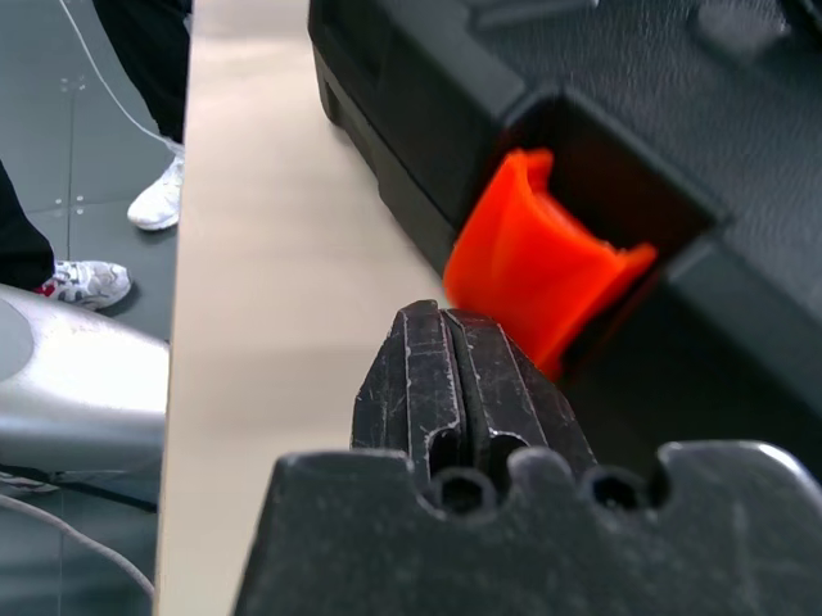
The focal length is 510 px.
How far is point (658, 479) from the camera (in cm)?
5.3
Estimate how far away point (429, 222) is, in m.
0.121
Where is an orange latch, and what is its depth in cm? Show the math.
Position in the image: (546, 263)
Edge pixels: (476, 206), (601, 312)
Size in the image = sqrt((601 - 476)^2 + (312 - 206)^2) = 164 px
Actual size: about 2.9 cm
Depth = focal length * actual size / size in the image = 510 * 2.9 / 164 = 9.0 cm
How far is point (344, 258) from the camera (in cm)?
15.7
